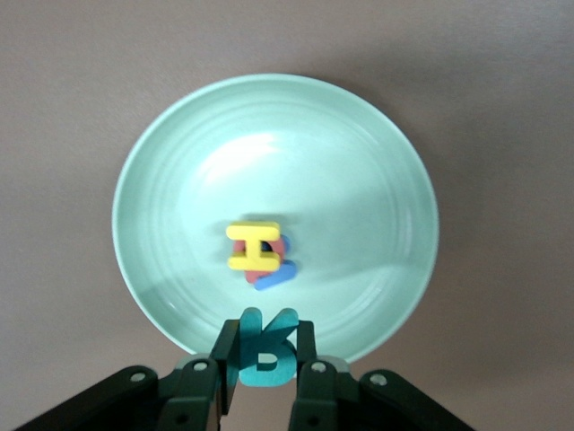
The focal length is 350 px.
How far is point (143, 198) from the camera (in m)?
0.22
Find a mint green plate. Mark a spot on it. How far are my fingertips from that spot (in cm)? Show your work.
Where the fingertips would meet: at (268, 350), depth ≈ 16.4 cm
Mint green plate: at (290, 150), depth ≈ 21.9 cm
Forward = object depth − fingertip depth = 21.9 − 16.4 = 5.5 cm
Right of the fingertips ≈ 1.1 cm
Down from the fingertips ≈ -10.6 cm
Straight-line distance = √(forward² + right² + down²) = √(5.5² + 1.1² + (-10.6)²) = 12.0 cm
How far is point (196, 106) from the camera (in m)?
0.20
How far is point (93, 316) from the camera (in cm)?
26.5
